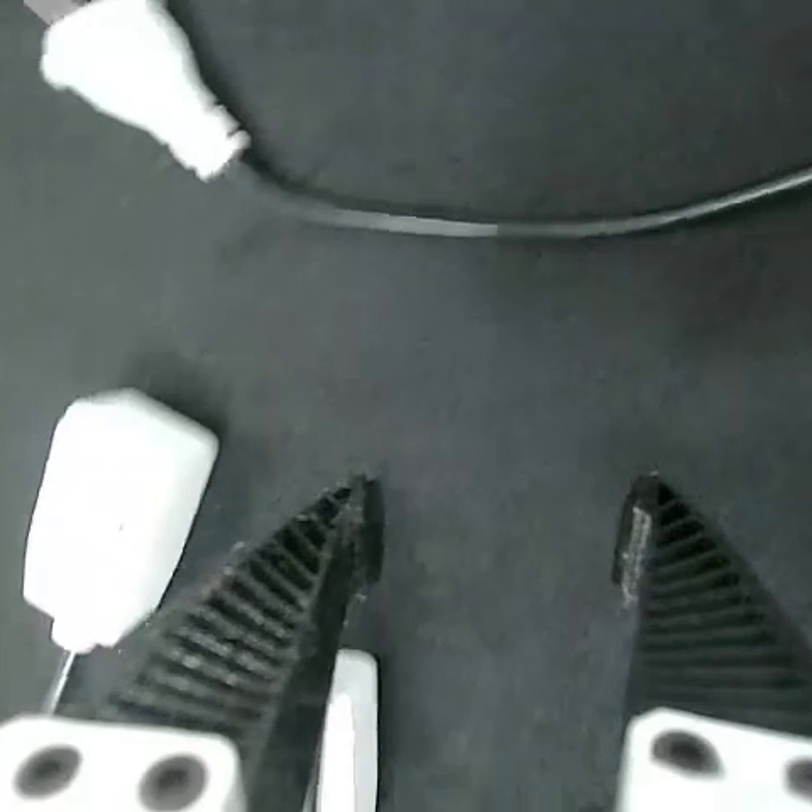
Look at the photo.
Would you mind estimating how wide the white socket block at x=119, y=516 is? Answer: About 1.3 inches
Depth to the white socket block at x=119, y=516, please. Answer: About 6.5 inches
